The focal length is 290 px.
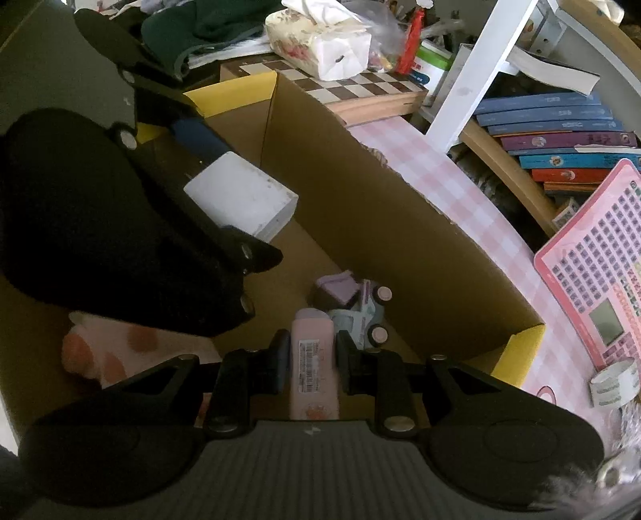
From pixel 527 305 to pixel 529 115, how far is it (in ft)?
1.218

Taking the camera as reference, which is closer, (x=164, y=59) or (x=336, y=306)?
(x=336, y=306)

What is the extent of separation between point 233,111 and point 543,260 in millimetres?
389

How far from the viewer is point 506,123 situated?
346mm

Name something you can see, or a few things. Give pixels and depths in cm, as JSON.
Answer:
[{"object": "box", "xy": [401, 208], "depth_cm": 15.9}, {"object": "small toy car", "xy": [363, 314], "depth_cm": 18.4}, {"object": "pink bottle", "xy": [315, 362], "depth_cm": 11.7}]

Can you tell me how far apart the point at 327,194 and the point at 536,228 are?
0.355m

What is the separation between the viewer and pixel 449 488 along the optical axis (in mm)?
36

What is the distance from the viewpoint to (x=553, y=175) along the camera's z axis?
32.0 cm

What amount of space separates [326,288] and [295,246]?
64mm

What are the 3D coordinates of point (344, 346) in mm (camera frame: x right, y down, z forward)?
(13, 30, 109)

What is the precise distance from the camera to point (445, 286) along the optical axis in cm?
16.0

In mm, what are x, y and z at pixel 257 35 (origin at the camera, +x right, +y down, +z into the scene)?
(-78, -342, 343)

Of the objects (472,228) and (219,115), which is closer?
(219,115)

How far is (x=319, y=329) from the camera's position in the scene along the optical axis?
0.125 m

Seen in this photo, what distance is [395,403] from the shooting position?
63 millimetres

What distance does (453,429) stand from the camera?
0.051m

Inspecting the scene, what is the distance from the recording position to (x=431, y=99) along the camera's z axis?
416mm

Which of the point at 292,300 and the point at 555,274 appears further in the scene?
the point at 555,274
